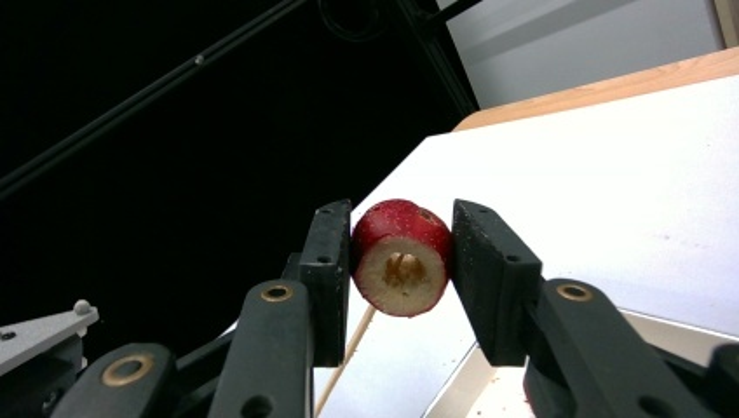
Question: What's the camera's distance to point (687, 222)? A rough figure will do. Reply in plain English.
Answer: In camera coordinates, point (687, 222) has a depth of 21 cm.

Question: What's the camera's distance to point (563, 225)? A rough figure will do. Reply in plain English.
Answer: In camera coordinates, point (563, 225) has a depth of 27 cm.

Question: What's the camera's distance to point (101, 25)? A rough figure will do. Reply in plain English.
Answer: In camera coordinates, point (101, 25) has a depth of 105 cm.

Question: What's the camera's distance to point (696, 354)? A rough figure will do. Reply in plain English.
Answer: In camera coordinates, point (696, 354) has a depth of 15 cm.

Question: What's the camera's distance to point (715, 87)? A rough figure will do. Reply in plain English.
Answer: In camera coordinates, point (715, 87) has a depth of 29 cm.

